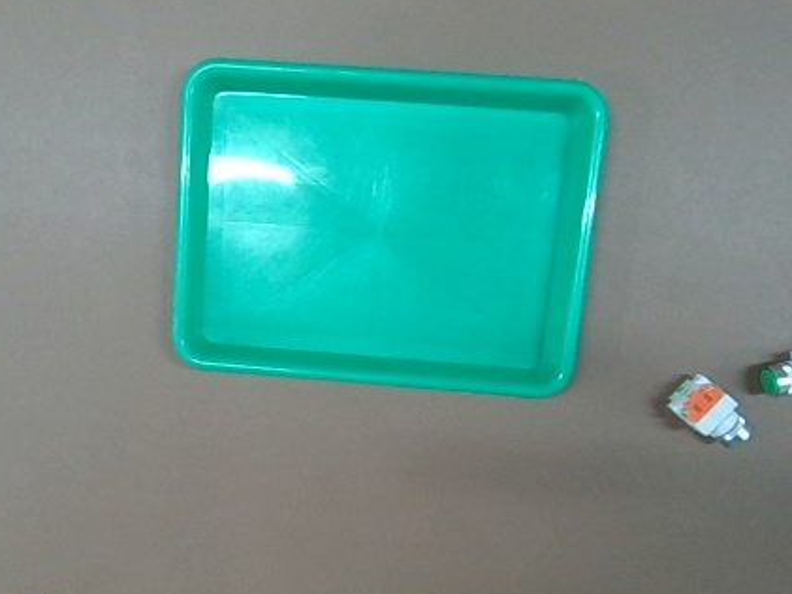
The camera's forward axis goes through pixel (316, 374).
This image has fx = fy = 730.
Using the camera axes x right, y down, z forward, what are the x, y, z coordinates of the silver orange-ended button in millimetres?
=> [322, 28, 599]
